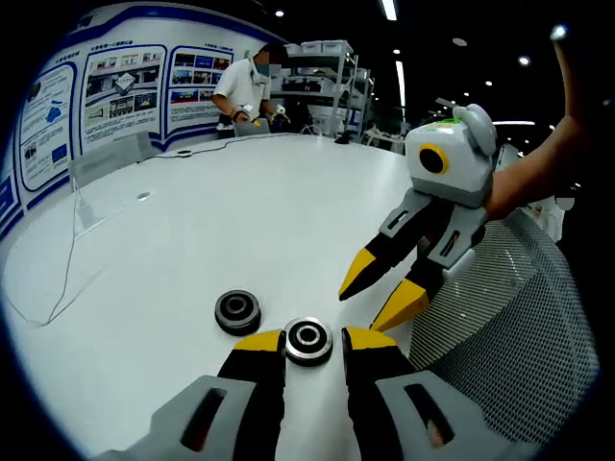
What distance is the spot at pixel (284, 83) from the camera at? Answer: 2.10 meters
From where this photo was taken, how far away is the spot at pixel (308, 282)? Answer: 0.23 meters
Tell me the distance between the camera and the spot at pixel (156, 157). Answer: 0.74 meters
